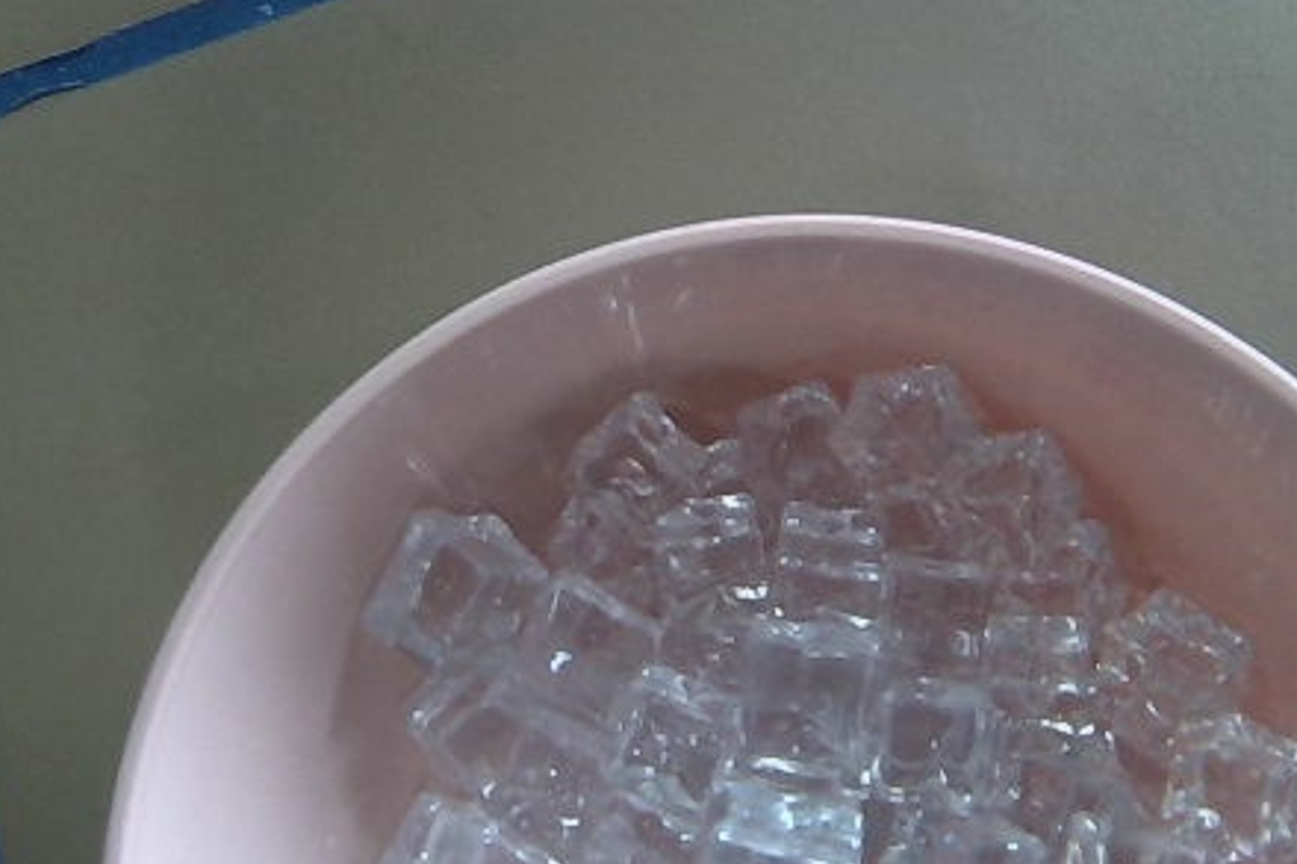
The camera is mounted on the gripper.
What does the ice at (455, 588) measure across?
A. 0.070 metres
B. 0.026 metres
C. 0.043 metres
B
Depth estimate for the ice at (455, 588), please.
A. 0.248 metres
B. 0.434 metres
A
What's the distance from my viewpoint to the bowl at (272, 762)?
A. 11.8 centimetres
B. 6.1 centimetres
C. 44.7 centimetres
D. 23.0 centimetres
D
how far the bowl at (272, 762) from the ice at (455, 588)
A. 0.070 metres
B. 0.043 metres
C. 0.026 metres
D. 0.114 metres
B
